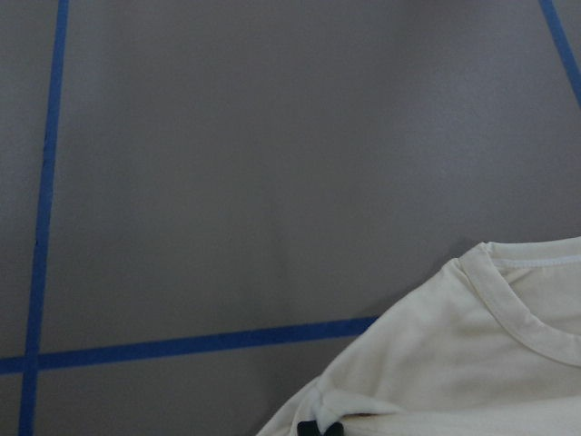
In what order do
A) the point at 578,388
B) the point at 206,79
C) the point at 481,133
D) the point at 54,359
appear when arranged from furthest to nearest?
the point at 206,79, the point at 481,133, the point at 54,359, the point at 578,388

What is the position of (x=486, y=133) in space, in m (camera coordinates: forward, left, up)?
(0.300, -0.139, 0.061)

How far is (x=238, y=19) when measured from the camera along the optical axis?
0.35 m

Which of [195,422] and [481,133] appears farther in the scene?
[481,133]

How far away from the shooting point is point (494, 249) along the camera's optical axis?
0.27 metres

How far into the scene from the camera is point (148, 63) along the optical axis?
341 mm

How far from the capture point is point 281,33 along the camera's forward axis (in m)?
0.34

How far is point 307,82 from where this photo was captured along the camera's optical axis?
1.064 feet

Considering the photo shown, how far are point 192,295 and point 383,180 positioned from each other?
0.15m

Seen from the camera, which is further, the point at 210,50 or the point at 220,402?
the point at 210,50

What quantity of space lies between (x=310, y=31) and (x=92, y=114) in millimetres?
184

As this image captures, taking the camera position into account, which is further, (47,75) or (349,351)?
(47,75)

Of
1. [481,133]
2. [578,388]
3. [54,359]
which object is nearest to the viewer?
[578,388]

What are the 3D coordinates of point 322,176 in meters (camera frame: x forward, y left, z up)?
(0.299, -0.022, 0.031)

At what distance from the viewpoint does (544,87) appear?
308 mm

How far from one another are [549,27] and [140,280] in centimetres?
35.8

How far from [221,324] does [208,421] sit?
0.06m

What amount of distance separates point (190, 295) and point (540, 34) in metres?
0.33

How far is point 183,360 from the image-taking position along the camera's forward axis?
0.27m

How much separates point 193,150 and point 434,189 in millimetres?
175

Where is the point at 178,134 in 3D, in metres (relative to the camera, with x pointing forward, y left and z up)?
(0.319, 0.085, 0.065)

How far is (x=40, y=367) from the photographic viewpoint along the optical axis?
27.2 centimetres

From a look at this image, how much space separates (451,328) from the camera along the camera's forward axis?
259 millimetres
